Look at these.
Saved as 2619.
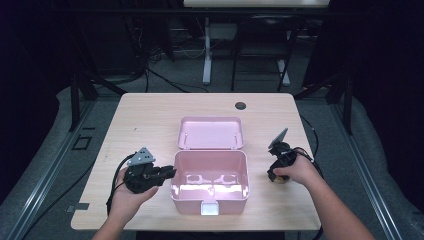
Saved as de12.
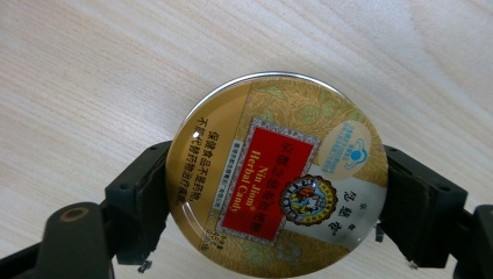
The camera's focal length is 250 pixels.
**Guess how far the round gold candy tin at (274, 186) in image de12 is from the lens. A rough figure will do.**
7 cm

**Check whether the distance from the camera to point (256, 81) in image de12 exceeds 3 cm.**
yes

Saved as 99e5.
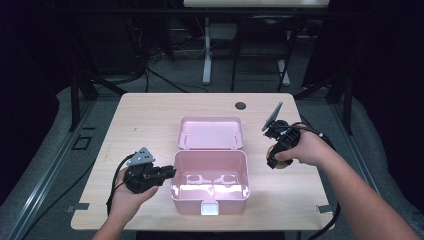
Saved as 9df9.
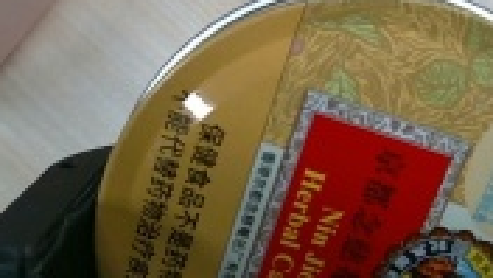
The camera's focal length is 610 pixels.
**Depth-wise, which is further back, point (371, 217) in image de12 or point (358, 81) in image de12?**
point (358, 81) in image de12

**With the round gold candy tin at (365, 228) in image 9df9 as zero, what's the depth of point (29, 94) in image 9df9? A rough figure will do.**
18 cm

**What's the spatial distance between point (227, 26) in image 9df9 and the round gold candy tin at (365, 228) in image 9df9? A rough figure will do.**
3 cm

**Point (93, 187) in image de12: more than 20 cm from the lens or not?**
no

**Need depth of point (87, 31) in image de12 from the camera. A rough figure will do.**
10 cm

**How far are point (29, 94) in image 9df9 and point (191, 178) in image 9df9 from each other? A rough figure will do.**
20 cm

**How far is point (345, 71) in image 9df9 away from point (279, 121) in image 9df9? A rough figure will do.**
1 cm

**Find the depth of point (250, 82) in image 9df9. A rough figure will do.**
7 cm

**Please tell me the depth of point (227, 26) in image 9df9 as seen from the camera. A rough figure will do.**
7 cm

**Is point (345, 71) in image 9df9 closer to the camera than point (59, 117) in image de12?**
yes

